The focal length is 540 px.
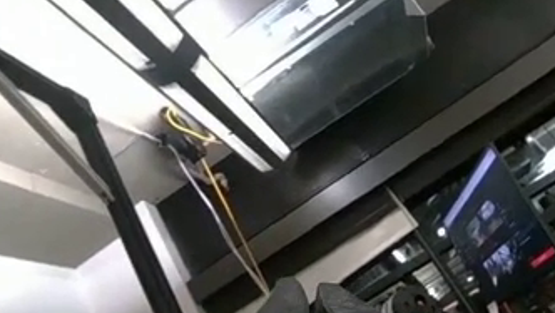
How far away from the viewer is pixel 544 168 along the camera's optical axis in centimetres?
358.2

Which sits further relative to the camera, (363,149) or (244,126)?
(363,149)

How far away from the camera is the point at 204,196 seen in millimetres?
3631

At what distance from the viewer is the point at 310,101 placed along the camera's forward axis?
135.58 inches

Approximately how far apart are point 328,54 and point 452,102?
0.977 m

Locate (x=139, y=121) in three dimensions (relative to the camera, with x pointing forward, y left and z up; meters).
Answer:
(3.467, 0.877, 0.217)

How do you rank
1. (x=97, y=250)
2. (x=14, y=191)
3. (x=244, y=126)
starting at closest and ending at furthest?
(x=244, y=126)
(x=14, y=191)
(x=97, y=250)

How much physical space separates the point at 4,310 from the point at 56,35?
1.699 m

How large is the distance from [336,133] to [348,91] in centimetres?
29.1

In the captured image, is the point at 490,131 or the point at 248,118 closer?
the point at 248,118

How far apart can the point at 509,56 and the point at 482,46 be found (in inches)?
7.02

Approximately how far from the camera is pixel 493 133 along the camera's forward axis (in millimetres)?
3575

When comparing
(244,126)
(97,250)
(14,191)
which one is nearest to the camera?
(244,126)

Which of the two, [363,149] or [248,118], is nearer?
[248,118]

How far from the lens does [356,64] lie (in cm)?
335.6

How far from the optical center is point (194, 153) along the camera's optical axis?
3603 mm

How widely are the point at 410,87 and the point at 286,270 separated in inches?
57.25

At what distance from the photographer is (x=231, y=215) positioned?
143.67 inches

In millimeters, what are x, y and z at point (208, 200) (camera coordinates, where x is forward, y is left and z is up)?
(3659, 470, -298)

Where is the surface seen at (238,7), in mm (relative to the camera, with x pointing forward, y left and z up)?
(2522, 179, 665)

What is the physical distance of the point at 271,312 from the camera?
86 mm

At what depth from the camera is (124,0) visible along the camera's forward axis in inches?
62.12

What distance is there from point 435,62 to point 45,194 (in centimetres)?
261.3
